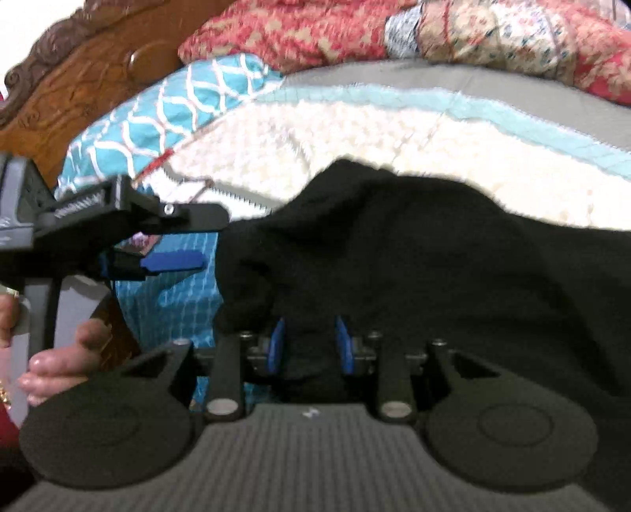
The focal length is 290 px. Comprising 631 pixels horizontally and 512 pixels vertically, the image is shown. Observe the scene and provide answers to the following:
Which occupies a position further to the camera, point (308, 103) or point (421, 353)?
point (308, 103)

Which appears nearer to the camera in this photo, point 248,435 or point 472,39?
point 248,435

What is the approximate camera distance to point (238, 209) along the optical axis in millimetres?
335

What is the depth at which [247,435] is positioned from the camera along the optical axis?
0.155 ft

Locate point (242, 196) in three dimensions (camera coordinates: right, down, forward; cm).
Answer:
(-8.1, -6.8, 35.0)

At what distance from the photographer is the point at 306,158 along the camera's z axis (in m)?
0.36

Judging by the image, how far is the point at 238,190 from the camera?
0.36 meters

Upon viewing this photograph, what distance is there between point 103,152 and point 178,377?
0.67 m

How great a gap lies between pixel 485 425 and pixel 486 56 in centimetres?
61.6

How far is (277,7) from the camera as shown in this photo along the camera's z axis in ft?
2.34

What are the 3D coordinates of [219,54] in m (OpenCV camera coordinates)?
(-0.268, -0.590, 0.703)

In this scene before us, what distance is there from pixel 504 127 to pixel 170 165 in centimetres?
56.9

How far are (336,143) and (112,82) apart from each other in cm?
80.0

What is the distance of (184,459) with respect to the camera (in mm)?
39

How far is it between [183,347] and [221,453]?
0.05 metres

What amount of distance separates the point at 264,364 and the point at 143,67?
101.7cm

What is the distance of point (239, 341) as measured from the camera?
0.09 meters

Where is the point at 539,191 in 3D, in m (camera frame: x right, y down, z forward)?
(0.240, -0.063, 0.232)

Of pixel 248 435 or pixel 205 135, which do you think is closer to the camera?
pixel 248 435

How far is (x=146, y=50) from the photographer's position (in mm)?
671

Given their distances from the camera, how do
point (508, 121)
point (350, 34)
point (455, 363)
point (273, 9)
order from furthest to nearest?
point (273, 9), point (350, 34), point (508, 121), point (455, 363)

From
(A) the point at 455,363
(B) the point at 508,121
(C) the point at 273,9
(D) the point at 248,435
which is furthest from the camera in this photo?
(C) the point at 273,9

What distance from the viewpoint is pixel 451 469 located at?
0.115 ft
